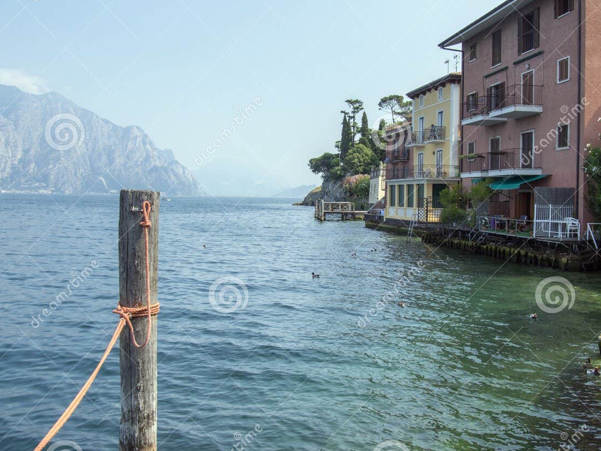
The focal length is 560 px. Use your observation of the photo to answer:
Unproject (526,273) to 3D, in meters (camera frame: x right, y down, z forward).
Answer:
(11.03, 2.36, 27.37)

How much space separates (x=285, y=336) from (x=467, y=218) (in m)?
27.0

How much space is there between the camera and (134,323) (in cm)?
605

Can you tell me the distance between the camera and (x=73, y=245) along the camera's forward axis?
4589 cm

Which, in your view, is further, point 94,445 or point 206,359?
point 206,359

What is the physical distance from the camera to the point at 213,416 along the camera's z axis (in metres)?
10.4

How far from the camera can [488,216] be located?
3772 cm

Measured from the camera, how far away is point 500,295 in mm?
22093

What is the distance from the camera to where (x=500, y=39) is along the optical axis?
3779 centimetres

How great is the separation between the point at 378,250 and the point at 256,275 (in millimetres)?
12986

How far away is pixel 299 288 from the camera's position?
82.4ft

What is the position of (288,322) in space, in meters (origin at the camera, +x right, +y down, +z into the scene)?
(-0.38, 3.16, 18.42)

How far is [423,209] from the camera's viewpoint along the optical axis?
5013cm

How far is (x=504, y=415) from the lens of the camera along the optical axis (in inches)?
400

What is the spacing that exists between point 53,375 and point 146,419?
7.68 metres

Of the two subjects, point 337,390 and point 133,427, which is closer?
point 133,427

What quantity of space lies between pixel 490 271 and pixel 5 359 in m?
22.3

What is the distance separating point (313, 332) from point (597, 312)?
9506mm

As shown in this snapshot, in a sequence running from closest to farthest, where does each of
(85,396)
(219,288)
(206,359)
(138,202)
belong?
(138,202) → (85,396) → (206,359) → (219,288)

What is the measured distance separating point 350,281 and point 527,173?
46.5 feet

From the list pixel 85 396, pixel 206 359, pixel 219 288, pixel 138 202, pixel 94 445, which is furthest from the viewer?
pixel 219 288

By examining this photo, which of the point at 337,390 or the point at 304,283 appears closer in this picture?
the point at 337,390

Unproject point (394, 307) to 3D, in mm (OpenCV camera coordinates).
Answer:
(3394, 2959, 20296)
